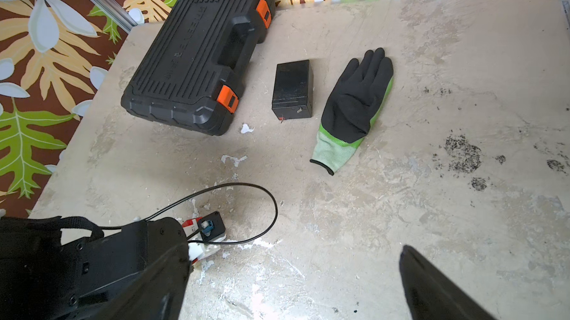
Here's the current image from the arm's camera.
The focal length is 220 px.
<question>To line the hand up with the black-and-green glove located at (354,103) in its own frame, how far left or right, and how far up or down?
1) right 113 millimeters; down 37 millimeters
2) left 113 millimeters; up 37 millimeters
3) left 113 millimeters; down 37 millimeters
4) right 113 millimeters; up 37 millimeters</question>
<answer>1)</answer>
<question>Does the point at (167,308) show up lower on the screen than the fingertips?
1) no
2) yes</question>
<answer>2)</answer>
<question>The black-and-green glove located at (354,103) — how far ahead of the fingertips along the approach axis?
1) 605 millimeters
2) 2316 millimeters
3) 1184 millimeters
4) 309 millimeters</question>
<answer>4)</answer>
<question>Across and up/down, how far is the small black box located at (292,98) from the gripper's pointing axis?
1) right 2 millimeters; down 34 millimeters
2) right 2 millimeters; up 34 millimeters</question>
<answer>1)</answer>
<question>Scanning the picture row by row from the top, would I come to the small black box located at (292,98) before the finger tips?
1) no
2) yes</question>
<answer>2)</answer>
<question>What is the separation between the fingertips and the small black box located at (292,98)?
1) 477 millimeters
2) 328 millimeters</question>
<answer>2)</answer>
